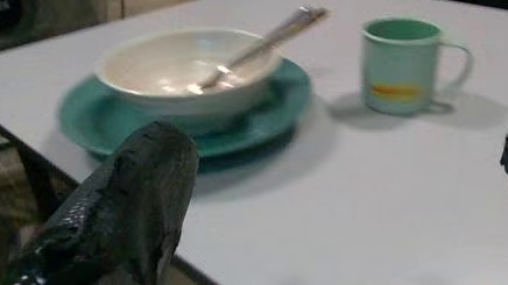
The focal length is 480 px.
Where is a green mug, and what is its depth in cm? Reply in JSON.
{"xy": [402, 47], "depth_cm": 43.0}
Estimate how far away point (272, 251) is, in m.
0.317
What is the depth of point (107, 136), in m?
0.408
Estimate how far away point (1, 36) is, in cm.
89.7
